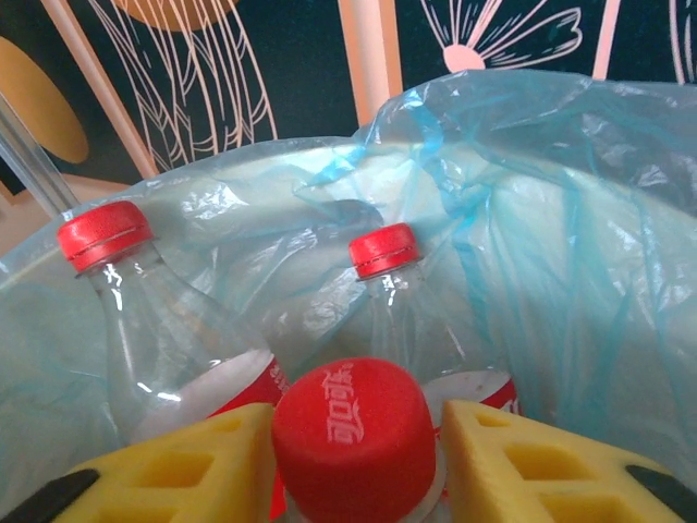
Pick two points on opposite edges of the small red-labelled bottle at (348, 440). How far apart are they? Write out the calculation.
Actual size ≈ 3.1 cm
Endpoints: (272, 440), (435, 440)
Apparent size = 435 - 272 = 163 px
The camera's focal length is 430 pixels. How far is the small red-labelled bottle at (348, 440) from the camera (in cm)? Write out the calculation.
Distance = focal length · actual size / apparent size = 430 · 3.1 / 163 = 8.2 cm
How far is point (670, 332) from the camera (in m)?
0.129
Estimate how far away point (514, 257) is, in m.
0.171
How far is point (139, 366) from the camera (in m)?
0.161
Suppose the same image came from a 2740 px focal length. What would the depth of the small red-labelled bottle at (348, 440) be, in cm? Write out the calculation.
Distance = focal length · actual size / apparent size = 2740 · 3.1 / 163 = 52.1 cm
